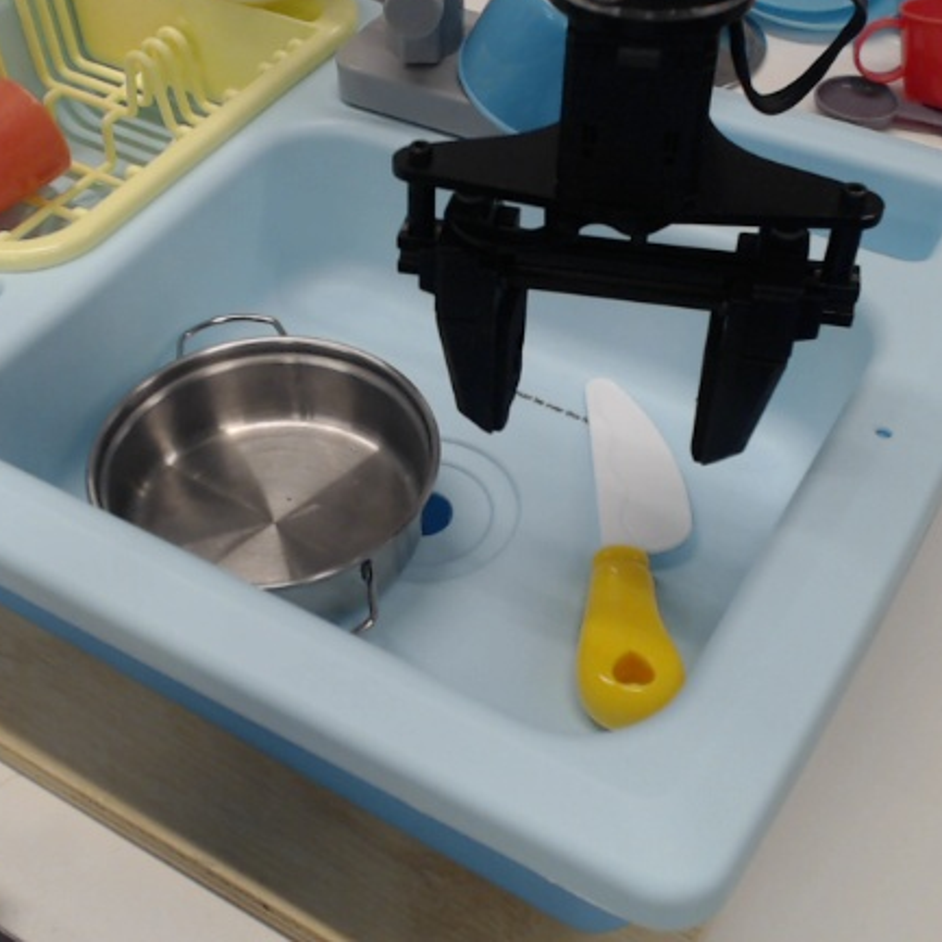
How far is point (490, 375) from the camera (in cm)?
30.3
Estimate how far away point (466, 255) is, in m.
0.285
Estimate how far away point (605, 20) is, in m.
0.239
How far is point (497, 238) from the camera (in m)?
0.295
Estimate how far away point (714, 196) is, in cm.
27.2
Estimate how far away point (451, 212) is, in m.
0.290
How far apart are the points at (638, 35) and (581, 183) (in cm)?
3.3
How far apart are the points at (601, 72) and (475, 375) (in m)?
0.079
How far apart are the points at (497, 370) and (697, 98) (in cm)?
8.0
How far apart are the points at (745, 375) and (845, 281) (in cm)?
2.8
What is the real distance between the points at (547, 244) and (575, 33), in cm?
5.5
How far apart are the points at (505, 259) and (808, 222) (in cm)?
6.5
